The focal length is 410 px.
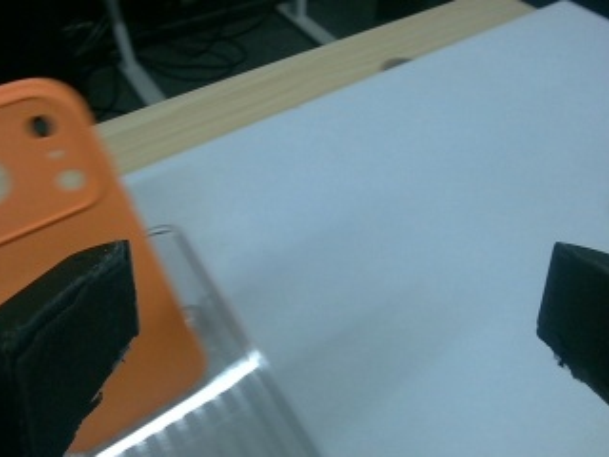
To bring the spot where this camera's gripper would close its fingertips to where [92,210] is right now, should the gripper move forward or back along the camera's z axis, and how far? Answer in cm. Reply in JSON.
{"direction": "forward", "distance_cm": 4.1}

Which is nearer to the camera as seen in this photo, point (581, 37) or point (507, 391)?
point (507, 391)

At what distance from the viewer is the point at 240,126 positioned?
0.374m

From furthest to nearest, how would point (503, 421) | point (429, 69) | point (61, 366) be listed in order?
point (429, 69) > point (503, 421) > point (61, 366)

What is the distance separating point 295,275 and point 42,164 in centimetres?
15.3

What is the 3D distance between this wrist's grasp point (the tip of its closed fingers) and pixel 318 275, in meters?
0.147

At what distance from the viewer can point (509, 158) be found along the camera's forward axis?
0.327 metres

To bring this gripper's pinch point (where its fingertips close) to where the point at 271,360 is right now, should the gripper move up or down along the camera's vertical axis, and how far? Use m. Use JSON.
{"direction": "down", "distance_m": 0.065}

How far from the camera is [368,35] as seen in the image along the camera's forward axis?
1.568ft

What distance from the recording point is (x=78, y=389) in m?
0.067

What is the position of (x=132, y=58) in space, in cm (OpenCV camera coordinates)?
(-62.9, -62.2, 149.4)

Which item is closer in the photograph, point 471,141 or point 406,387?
point 406,387

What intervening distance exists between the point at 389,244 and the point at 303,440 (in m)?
0.131

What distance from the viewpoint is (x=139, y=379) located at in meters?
0.194

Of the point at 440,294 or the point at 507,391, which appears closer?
the point at 507,391

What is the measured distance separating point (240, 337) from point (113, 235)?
0.328ft

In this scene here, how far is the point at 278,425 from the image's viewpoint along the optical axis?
0.677 ft

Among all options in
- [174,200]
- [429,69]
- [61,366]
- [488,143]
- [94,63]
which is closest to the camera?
[61,366]

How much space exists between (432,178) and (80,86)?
1.351 meters

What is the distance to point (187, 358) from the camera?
20.5 centimetres

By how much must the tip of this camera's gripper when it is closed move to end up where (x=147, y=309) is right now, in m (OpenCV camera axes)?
(-0.078, 0.028, 0.067)

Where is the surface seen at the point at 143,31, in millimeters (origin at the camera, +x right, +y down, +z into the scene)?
(-675, -827, 1718)

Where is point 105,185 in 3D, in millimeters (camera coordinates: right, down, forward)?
(-75, -16, 154)

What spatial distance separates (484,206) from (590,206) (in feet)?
0.263

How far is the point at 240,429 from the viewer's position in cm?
20.4

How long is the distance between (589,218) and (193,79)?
150.2 cm

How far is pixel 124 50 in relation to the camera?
1.460 m
